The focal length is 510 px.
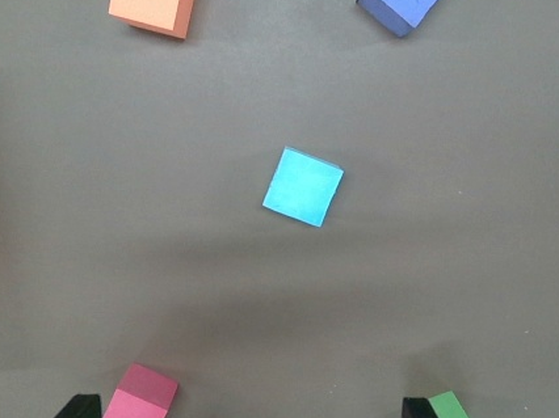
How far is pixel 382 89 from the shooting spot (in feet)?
1.744

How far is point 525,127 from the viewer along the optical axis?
1.767 ft

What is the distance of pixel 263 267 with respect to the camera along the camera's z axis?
1.858 ft

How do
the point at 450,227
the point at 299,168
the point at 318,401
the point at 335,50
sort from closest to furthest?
the point at 299,168
the point at 335,50
the point at 450,227
the point at 318,401

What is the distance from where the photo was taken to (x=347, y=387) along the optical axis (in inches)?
23.33

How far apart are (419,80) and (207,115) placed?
0.734ft

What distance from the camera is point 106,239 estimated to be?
0.560 meters

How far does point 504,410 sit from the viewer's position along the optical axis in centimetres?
59.9

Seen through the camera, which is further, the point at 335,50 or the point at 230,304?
the point at 230,304

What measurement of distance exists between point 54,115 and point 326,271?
1.100 feet

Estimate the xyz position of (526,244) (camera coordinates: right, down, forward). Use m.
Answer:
(0.276, 0.040, 0.562)

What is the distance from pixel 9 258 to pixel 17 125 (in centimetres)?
14.8

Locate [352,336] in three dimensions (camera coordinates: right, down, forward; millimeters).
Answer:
(84, 146, 581)

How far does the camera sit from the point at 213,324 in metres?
0.578

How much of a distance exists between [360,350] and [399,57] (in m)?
0.328

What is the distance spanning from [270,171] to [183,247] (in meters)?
0.128

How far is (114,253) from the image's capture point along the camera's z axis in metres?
0.563

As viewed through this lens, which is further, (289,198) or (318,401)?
(318,401)

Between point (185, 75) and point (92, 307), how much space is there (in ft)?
0.913

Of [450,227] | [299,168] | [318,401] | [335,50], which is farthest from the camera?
[318,401]

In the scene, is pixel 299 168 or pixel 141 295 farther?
pixel 141 295

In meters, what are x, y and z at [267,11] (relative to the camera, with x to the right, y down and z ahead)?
(-0.012, -0.201, 0.518)

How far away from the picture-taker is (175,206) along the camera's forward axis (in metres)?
0.554
